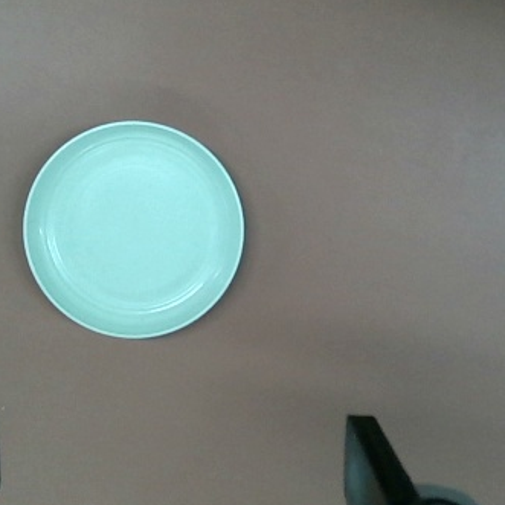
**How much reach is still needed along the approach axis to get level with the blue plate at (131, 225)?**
394 millimetres

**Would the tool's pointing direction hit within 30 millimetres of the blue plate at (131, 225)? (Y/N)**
N

